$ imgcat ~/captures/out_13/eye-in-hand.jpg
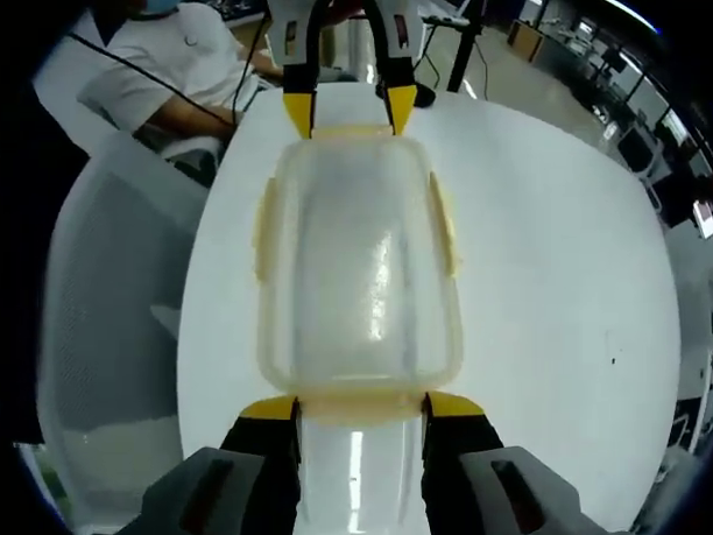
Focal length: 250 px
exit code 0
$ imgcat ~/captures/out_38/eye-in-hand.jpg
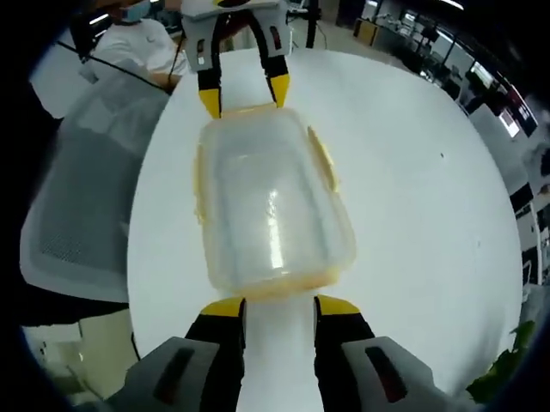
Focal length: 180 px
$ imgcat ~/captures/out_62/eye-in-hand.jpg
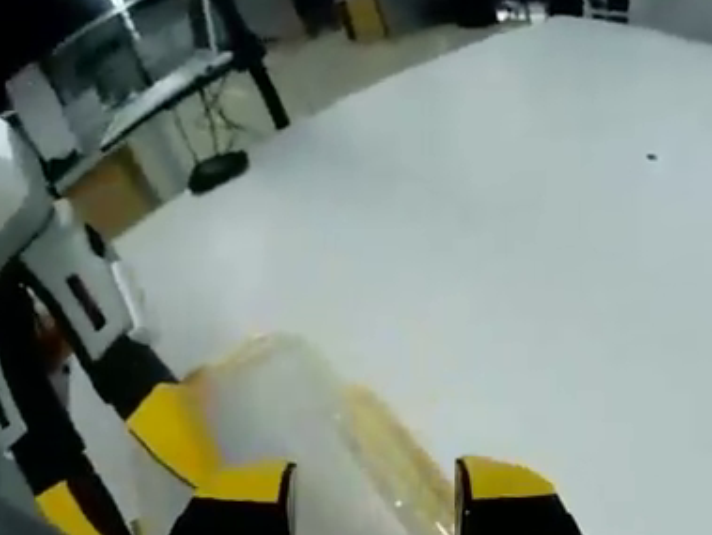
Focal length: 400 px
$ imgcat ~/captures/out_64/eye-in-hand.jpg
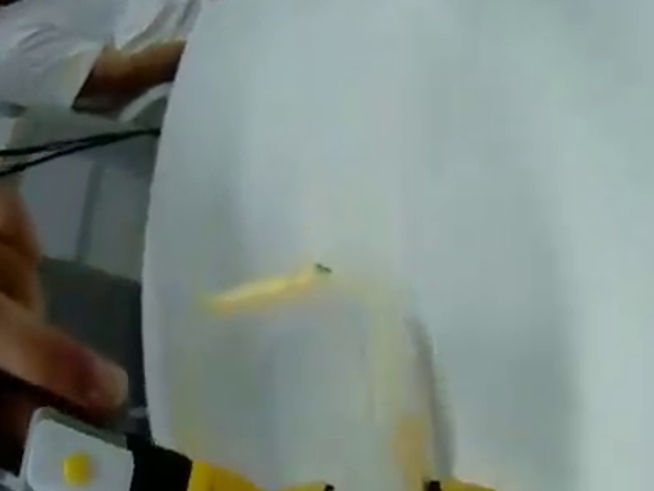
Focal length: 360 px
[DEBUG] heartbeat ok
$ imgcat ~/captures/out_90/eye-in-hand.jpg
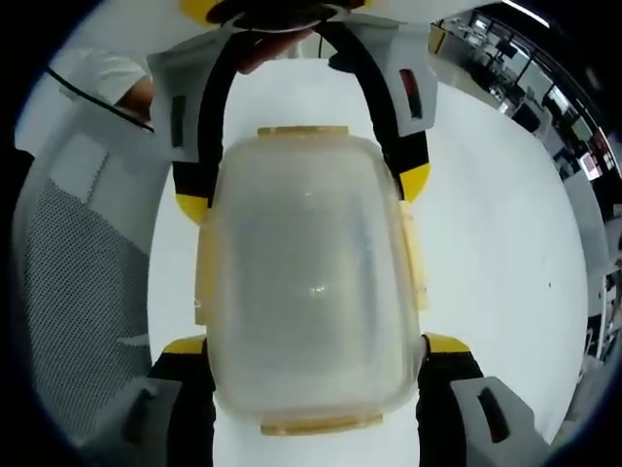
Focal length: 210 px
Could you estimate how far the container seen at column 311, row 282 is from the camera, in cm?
The range from the camera to the container seen at column 311, row 282 is 17.5 cm.
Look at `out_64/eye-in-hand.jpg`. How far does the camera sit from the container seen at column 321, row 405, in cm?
The z-distance from the camera to the container seen at column 321, row 405 is 19.5 cm.
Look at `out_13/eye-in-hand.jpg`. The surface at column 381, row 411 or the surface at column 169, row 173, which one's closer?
In the comparison between the surface at column 169, row 173 and the surface at column 381, row 411, the closer to the camera is the surface at column 381, row 411.
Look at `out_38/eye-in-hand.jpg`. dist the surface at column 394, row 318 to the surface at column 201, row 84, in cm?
As the crow flies, the surface at column 394, row 318 to the surface at column 201, row 84 is 34.6 cm.
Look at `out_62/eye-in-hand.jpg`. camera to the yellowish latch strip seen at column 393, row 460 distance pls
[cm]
The distance from the camera to the yellowish latch strip seen at column 393, row 460 is 19.2 cm.
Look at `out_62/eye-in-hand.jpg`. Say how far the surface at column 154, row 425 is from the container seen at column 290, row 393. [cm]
Measured point to point, the surface at column 154, row 425 and the container seen at column 290, row 393 are 13.7 cm apart.
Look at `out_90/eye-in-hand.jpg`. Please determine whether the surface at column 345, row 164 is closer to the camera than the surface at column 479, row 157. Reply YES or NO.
YES
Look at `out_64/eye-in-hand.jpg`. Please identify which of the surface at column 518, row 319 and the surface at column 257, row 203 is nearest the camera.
Looking at the surface at column 518, row 319 and the surface at column 257, row 203, what sits nearer the lens is the surface at column 518, row 319.
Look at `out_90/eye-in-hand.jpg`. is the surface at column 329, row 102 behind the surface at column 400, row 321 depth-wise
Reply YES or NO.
YES
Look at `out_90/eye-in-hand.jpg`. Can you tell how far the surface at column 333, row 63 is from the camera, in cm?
The depth of the surface at column 333, row 63 is 27.5 cm.
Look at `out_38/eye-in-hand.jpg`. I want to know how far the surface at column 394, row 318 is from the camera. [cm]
The distance from the camera to the surface at column 394, row 318 is 16.1 cm.
